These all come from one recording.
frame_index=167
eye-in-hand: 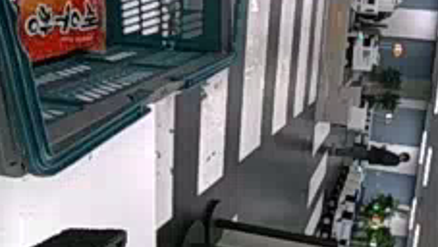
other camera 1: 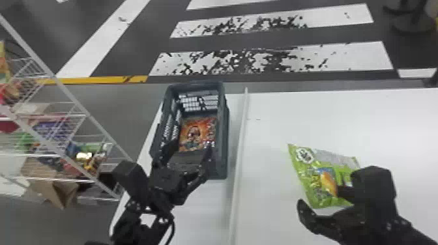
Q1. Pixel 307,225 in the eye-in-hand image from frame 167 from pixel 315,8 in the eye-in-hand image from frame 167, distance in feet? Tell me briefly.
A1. approx 13.0 feet

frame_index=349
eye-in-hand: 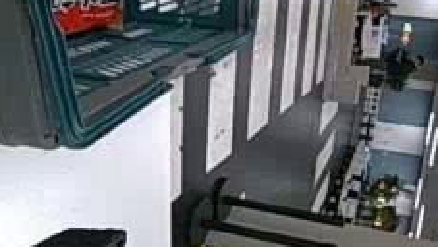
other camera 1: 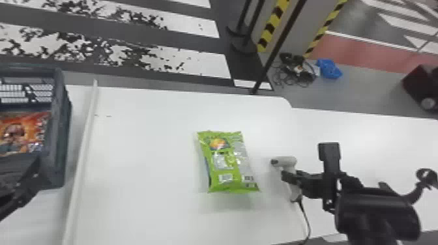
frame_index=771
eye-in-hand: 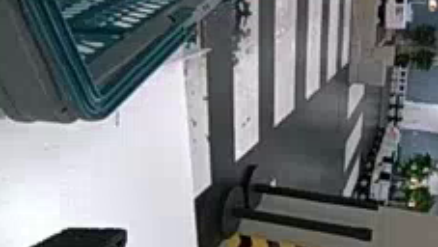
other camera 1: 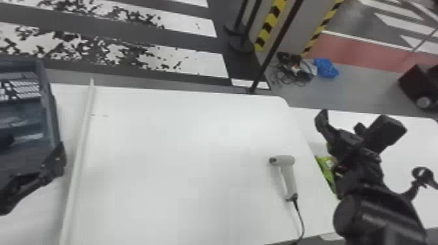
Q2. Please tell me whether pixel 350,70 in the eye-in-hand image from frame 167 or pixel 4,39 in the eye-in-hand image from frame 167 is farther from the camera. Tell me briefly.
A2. Looks like pixel 350,70 in the eye-in-hand image from frame 167.

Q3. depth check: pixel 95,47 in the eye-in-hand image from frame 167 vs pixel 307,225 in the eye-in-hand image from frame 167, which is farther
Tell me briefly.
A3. Probably pixel 307,225 in the eye-in-hand image from frame 167.

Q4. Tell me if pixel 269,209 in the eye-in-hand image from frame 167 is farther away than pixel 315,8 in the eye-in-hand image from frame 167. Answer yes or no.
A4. no

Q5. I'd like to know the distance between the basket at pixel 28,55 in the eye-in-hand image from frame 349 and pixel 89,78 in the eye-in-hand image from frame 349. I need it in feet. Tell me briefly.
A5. About 0.4 feet.

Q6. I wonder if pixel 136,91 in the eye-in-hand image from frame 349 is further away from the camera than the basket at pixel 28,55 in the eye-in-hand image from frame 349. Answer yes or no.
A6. yes

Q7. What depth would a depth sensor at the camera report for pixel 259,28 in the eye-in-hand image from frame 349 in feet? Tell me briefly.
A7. 10.5 feet.

